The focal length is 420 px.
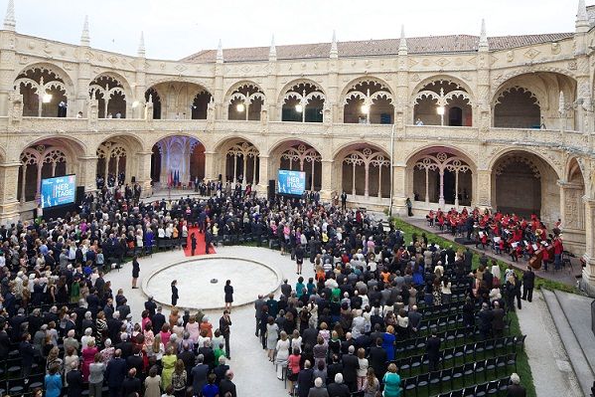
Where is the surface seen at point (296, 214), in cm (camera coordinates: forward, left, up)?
(2464, 6, -93)

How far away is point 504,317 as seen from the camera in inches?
549

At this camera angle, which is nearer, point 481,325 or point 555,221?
point 481,325

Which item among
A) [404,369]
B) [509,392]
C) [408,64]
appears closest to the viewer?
[509,392]

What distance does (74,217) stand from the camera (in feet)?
74.8

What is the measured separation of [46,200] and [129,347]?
751 inches

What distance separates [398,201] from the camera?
31.7m

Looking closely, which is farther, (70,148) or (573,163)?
(70,148)

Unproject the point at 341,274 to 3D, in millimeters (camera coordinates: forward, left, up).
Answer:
(15130, -1574, -2719)

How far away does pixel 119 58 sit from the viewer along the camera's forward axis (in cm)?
3406

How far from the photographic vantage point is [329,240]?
21786mm

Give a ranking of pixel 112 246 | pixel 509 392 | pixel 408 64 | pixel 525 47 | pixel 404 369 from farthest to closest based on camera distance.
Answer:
pixel 408 64 → pixel 525 47 → pixel 112 246 → pixel 404 369 → pixel 509 392

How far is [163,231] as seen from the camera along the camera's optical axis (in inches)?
870

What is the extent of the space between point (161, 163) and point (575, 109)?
109 feet

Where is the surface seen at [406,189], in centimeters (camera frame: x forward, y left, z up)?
(3235, -841, 69)

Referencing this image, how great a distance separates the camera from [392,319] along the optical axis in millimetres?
11773

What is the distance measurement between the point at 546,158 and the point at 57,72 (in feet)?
109

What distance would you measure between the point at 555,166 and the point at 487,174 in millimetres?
4969

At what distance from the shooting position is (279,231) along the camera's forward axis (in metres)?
22.4

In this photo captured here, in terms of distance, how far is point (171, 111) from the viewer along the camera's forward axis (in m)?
39.9

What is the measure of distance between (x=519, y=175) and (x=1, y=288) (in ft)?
105

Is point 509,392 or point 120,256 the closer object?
point 509,392

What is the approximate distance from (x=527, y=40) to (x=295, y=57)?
64.7 feet
